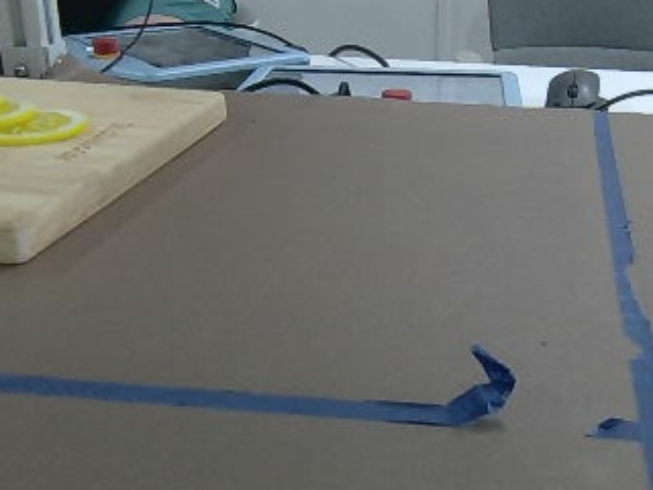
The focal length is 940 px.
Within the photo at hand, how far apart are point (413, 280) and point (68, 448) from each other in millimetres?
151

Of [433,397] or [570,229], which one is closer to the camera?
[433,397]

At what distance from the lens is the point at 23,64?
2.194 ft

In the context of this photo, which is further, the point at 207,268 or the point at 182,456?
the point at 207,268

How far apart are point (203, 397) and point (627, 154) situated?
333mm

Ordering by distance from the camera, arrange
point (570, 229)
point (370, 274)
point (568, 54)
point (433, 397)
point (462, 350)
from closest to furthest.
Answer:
1. point (433, 397)
2. point (462, 350)
3. point (370, 274)
4. point (570, 229)
5. point (568, 54)

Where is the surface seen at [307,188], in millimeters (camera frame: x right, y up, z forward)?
(-9, 28, 479)

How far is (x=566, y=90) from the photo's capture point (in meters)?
1.04

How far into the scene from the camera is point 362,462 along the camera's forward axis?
0.26 m

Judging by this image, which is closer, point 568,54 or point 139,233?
point 139,233

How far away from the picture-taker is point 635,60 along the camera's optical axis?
206.9cm

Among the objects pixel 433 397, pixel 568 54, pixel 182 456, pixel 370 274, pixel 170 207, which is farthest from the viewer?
pixel 568 54

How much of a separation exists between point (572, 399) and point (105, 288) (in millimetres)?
182

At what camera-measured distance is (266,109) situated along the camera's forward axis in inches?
24.79

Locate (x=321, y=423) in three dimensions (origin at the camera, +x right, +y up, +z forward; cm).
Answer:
(-0.2, -5.2, 27.7)

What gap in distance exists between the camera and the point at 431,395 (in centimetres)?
29.1

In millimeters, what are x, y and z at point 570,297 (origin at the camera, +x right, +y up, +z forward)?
(93, -20, 354)

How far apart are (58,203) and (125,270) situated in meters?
0.05

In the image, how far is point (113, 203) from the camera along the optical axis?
457mm

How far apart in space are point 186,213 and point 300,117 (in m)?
0.18

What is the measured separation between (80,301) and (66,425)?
0.282 ft

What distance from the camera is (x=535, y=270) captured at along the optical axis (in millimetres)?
379

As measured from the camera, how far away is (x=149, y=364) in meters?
0.31
